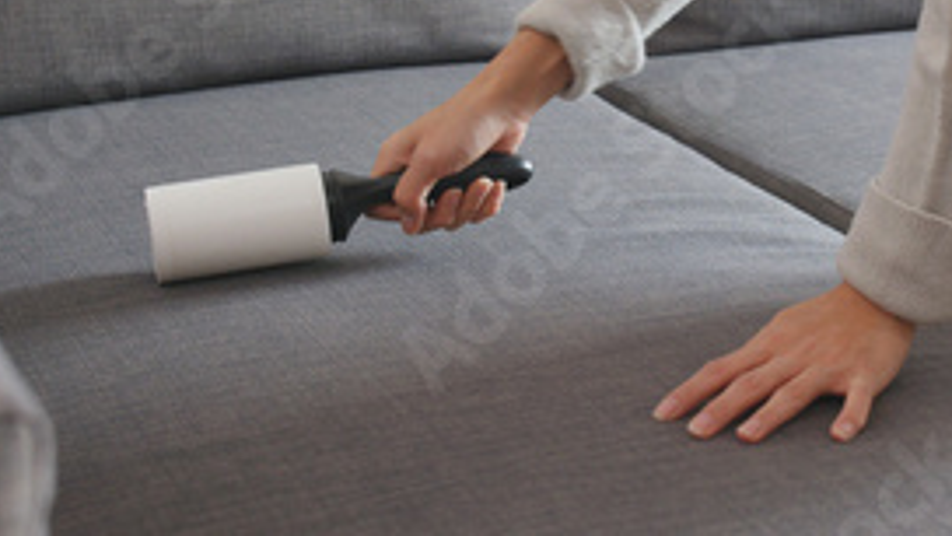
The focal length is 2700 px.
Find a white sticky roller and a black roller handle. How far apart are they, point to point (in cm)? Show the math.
White sticky roller: pixel (278, 215), depth ≈ 155.0 cm
Black roller handle: pixel (383, 187), depth ≈ 154.6 cm
Offset in the image plane ≈ 6.3 cm
Depth offset = 155.0 - 154.6 = 0.4 cm
Total distance = √(offset in the image plane² + depth offset²) = √(6.3² + 0.4²) = 6.3 cm
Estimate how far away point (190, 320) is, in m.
1.494
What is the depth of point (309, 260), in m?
1.584
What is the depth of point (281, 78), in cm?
197.8
